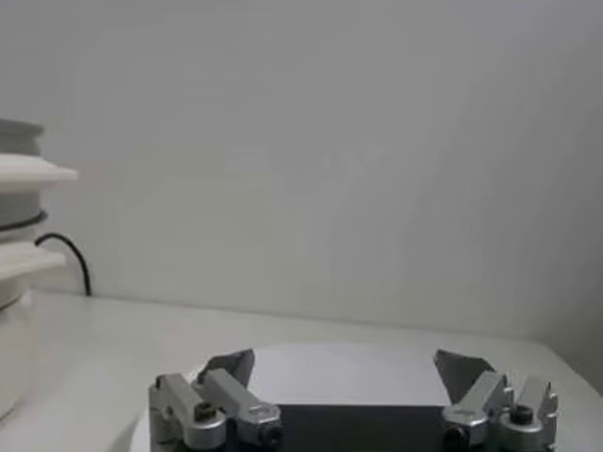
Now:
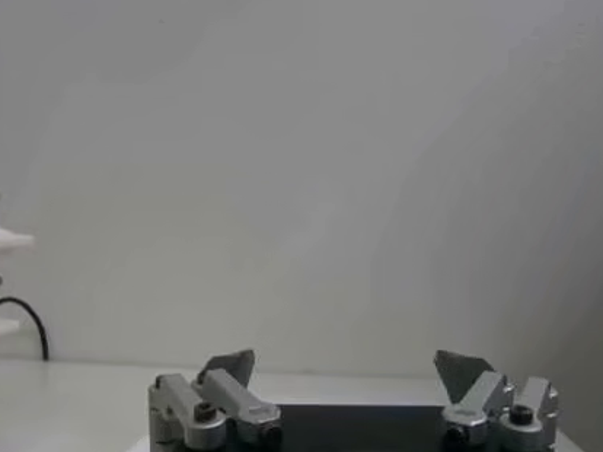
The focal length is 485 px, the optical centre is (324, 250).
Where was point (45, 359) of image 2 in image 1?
[88, 294]
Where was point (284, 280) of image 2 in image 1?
[322, 228]
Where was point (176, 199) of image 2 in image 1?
[216, 140]
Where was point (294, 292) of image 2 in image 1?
[332, 240]
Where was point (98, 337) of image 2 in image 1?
[137, 276]
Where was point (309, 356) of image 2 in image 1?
[344, 305]
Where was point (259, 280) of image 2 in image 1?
[297, 227]
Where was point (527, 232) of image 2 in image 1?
[580, 189]
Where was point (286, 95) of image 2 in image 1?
[332, 33]
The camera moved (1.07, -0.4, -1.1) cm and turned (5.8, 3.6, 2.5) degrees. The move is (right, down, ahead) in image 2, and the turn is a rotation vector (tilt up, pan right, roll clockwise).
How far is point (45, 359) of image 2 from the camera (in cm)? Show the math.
In image 1: (88, 294)
Lens distortion: small
With the camera's turn undone = (88, 294) rotated by (-5.8, -3.6, -2.5) degrees = (48, 358)
Disparity in x = 48 - 45 = 3 px, too small to triangulate
Depth by eye ~ 64.2 cm
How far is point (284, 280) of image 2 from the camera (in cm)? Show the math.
In image 1: (322, 228)
Lens distortion: small
With the camera's turn undone = (322, 228) rotated by (-5.8, -3.6, -2.5) degrees = (292, 278)
Disparity in x = 292 - 284 = 8 px, too small to triangulate
Depth by eye ~ 63.6 cm
